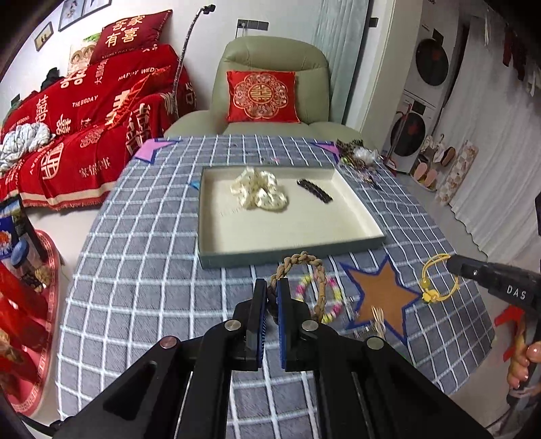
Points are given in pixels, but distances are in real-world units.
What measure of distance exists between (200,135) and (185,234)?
41.6 cm

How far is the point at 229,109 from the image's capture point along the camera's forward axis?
1.033 meters

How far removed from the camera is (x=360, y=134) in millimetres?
933

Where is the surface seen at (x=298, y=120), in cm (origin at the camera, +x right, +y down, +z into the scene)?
(14.9, -63.7, 107.7)

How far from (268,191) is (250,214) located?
56 millimetres

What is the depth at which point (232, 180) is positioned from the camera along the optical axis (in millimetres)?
410

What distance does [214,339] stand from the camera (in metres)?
0.067

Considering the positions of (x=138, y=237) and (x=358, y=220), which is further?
(x=358, y=220)

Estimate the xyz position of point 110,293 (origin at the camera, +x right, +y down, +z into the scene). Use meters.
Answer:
(-0.219, 0.084, 0.209)

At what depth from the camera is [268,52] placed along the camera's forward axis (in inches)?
39.22

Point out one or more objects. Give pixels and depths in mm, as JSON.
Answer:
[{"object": "tablecloth", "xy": [135, 287], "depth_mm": 226}, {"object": "tray", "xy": [358, 215], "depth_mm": 381}, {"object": "cream fabric scrunchie", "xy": [259, 192], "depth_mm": 345}, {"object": "dark hair clip", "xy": [314, 190], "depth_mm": 411}]

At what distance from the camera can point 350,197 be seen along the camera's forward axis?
15.96 inches

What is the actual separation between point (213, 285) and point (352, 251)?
8.48 inches

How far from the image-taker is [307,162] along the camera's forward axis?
51.3 centimetres

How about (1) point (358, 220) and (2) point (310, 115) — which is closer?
(1) point (358, 220)

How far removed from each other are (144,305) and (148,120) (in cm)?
94.5

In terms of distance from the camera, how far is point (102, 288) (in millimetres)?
210

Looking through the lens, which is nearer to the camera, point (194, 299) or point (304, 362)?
point (304, 362)
